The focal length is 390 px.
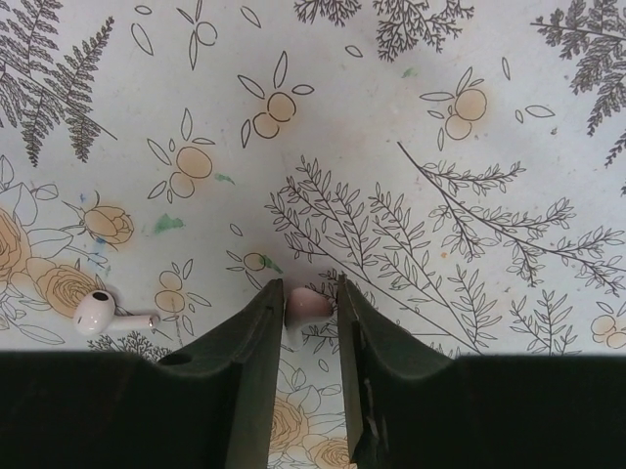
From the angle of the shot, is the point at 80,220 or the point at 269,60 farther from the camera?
the point at 80,220

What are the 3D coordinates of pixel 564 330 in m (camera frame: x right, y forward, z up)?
(0.102, 0.154, -0.037)

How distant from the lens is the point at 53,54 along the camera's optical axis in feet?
0.406

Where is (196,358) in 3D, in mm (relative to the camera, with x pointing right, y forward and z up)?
(-22, 73, -23)

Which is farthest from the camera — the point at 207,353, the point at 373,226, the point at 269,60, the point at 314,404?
the point at 314,404

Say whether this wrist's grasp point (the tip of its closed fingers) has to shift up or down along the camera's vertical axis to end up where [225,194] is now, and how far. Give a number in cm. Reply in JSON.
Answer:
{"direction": "up", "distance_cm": 3.5}

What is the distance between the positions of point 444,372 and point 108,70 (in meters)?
0.137

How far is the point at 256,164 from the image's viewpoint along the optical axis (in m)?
0.135

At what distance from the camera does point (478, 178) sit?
0.432ft

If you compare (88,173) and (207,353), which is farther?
(88,173)

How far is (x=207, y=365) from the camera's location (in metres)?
0.068

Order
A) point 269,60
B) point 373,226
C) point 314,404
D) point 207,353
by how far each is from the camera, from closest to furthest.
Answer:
point 207,353 → point 269,60 → point 373,226 → point 314,404

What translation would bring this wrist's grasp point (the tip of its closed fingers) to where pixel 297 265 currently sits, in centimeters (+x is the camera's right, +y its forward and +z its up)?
(-0.5, 0.0, 0.9)

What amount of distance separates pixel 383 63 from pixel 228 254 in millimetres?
87

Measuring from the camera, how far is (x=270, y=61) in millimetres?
121

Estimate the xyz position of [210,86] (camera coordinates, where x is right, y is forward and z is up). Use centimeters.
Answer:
(-3.4, 12.5, 5.0)

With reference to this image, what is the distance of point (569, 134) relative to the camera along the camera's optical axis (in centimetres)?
12.4

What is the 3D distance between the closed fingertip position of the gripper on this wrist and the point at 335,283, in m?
0.010

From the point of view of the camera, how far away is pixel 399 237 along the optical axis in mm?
142

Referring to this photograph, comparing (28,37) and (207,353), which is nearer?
(207,353)

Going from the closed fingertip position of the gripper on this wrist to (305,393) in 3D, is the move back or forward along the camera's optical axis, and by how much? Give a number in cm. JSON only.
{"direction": "forward", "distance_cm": 2.7}

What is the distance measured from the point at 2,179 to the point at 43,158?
0.066 ft

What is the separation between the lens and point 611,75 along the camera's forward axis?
0.117 metres

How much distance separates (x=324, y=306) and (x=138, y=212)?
0.263ft

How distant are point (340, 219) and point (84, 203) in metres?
0.097

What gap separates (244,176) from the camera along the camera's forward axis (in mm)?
136
